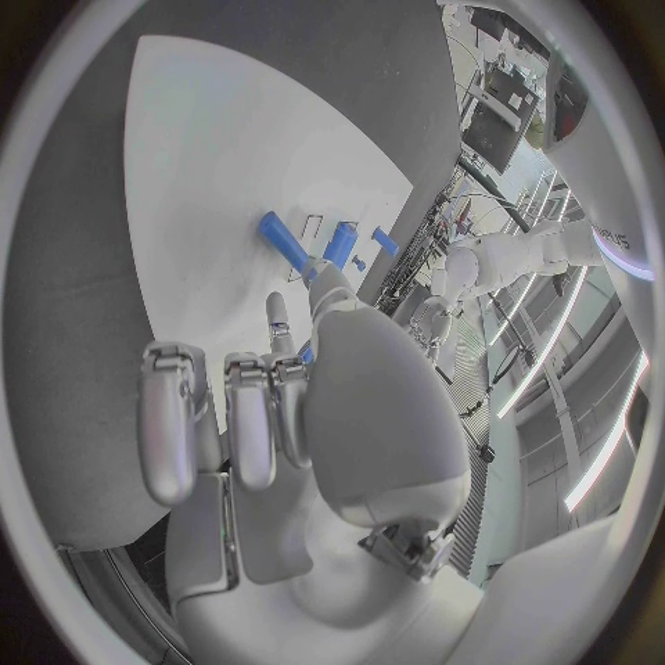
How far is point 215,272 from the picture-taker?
11.3 centimetres

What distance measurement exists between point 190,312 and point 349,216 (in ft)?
0.588

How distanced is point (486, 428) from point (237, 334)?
2.702 m

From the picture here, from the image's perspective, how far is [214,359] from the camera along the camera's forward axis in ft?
0.543

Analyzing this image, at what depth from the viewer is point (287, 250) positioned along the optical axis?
0.133 meters

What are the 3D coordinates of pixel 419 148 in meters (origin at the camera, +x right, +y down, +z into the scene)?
(0.148, -0.236, 0.223)

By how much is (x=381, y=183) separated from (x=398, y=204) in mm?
109

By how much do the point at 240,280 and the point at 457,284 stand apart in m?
0.435

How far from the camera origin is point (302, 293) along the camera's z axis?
0.768 ft

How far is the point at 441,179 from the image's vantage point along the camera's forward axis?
17.36 inches

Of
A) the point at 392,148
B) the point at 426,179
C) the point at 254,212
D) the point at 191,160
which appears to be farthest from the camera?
the point at 426,179

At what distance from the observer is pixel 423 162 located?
0.883 ft

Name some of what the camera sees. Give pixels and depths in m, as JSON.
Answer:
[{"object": "rod", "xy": [283, 243], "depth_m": 0.127}, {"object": "block", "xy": [338, 245], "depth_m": 0.173}]

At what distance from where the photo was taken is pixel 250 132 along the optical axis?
73 mm

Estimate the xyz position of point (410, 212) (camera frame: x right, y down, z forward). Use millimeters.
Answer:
(208, -237, 401)

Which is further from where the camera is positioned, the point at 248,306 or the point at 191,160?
the point at 248,306

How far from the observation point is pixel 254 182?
0.313ft

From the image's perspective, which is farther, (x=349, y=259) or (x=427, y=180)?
(x=427, y=180)
